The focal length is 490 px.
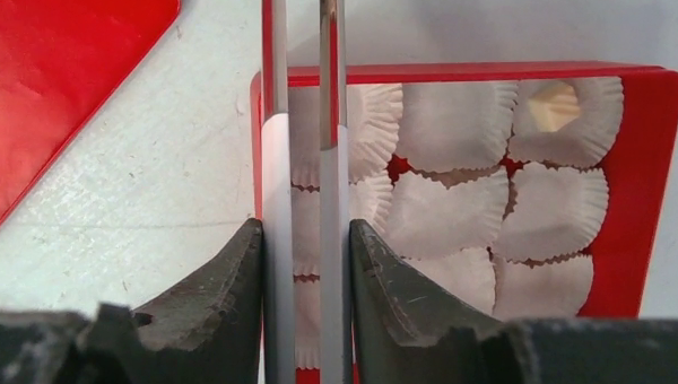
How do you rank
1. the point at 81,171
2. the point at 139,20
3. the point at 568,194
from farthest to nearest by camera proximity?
the point at 568,194 > the point at 81,171 > the point at 139,20

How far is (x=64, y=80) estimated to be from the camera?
0.852 ft

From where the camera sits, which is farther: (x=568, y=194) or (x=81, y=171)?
(x=568, y=194)

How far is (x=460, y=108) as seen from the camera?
0.32 meters

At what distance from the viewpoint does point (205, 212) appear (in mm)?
308

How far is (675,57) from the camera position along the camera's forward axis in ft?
1.17

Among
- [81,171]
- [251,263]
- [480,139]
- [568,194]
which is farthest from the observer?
[568,194]

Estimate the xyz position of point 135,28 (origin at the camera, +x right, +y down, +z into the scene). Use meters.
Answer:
(-0.114, -0.091, 0.260)

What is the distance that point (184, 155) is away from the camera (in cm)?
29.3

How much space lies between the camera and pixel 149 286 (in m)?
0.32

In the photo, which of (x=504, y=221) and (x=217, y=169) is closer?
(x=217, y=169)

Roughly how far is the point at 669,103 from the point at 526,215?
108mm

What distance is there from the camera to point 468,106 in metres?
0.32

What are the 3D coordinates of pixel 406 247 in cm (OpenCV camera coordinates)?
(4.4, 3.7, 32.8)

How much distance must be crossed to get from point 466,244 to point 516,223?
0.131 feet

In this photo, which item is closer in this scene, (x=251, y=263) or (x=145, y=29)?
(x=251, y=263)

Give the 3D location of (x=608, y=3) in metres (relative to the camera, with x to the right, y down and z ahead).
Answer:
(0.181, -0.127, 0.331)

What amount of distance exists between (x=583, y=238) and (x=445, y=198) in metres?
0.12

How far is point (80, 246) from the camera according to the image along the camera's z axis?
294 mm

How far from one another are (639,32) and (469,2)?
0.13 m

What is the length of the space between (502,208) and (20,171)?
0.30m

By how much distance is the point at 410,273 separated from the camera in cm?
10.0

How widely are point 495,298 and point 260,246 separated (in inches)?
10.94
